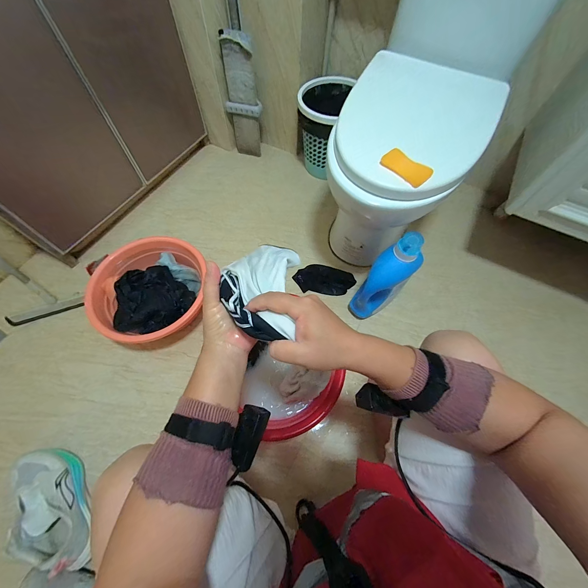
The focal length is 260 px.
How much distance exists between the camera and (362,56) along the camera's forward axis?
94.2 centimetres

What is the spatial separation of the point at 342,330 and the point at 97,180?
109.1 cm

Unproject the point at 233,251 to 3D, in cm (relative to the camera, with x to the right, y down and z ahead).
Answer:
(-22.3, -15.7, 95.7)

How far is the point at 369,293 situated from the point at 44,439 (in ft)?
3.18

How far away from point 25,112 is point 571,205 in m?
1.48

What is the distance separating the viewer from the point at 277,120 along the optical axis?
1064mm

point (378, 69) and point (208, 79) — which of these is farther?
point (208, 79)

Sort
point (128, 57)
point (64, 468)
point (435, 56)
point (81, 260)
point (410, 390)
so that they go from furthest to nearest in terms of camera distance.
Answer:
point (128, 57) → point (81, 260) → point (435, 56) → point (64, 468) → point (410, 390)

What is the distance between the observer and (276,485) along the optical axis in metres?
0.64

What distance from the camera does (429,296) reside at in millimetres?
884

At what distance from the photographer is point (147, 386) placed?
29.02 inches

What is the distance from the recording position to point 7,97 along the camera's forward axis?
0.70 metres

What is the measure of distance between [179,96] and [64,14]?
39.3 cm

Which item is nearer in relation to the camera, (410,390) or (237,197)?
(410,390)

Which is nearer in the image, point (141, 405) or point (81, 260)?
point (141, 405)

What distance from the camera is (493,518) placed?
0.32 meters

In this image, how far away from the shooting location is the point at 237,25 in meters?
0.82

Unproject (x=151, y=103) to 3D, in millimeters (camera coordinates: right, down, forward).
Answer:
(-628, -844, 1139)

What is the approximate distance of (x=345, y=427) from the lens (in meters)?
0.70

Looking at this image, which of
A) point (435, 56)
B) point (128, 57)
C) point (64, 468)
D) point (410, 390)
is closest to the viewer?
point (410, 390)

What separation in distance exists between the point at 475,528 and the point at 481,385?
0.20m

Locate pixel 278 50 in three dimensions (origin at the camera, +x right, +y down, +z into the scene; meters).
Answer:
(-0.050, -0.803, 0.850)

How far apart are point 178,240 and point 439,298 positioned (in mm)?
883
